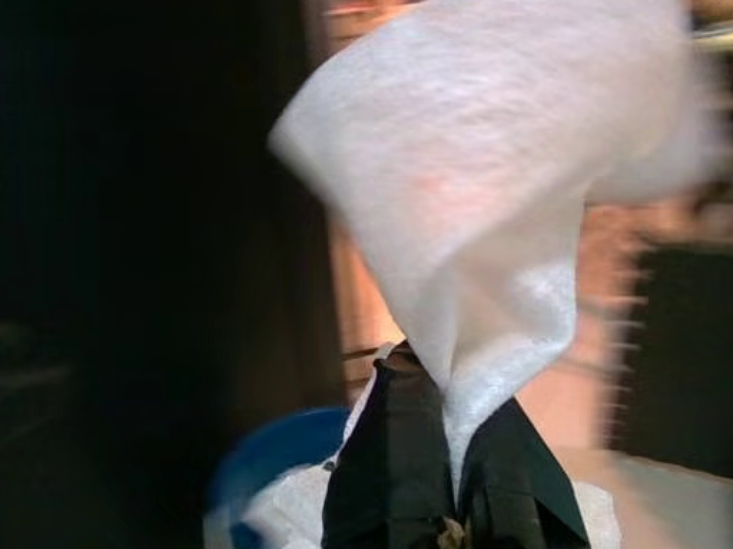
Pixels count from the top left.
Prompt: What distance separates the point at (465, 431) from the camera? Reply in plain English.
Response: The camera is 7.1 cm from the point at (465, 431).

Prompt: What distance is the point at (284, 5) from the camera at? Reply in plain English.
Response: It's roughly 88.2 cm from the lens.

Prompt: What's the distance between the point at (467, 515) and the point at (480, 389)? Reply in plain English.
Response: approx 1.5 cm

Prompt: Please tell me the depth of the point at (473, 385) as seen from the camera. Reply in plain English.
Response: I'd say 7.2 cm.

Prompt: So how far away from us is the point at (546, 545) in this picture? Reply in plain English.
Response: 6.4 cm from the camera.

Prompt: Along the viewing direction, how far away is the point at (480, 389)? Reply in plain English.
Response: The camera is 7.2 cm from the point at (480, 389).

